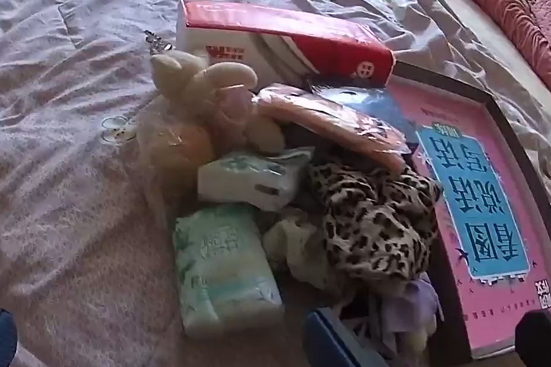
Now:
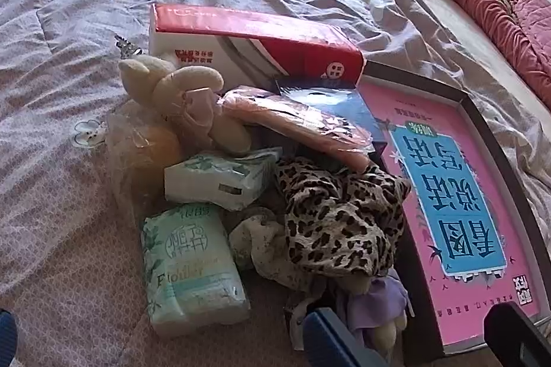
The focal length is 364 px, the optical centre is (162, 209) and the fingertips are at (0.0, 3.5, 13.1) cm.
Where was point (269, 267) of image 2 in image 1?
[304, 269]
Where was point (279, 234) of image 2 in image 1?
[314, 236]
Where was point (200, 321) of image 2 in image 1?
[234, 324]
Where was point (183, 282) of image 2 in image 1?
[218, 285]
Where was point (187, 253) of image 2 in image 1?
[221, 254]
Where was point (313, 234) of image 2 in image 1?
[351, 236]
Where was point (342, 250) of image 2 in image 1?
[380, 253]
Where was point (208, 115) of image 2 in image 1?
[243, 113]
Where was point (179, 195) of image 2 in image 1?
[214, 195]
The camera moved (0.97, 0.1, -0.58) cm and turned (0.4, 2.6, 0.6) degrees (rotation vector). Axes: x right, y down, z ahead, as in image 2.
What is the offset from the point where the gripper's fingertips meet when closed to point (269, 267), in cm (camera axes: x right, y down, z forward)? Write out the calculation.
Same point in image 1: (304, 269)
Lens distortion: too large to triangulate
Estimated depth ≈ 19.7 cm
Right of the camera ≈ 6.0 cm
Down from the camera ≈ 3.3 cm
From the fingertips = (right, down, depth) − fingertips = (6.0, 3.3, 19.7) − (0.0, 3.5, 13.1) = (6.0, -0.2, 6.6) cm
If I closed now, would that point be between the fingertips? no
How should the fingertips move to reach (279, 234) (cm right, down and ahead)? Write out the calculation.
Same point in image 1: (314, 236)
Lens distortion: too large to triangulate
Estimated depth ≈ 20.0 cm
Right of the camera ≈ 6.6 cm
Down from the camera ≈ 1.4 cm
From the fingertips = (right, down, depth) − fingertips = (6.6, 1.4, 20.0) − (0.0, 3.5, 13.1) = (6.6, -2.1, 6.9) cm
If I closed now, would that point be between the fingertips? no
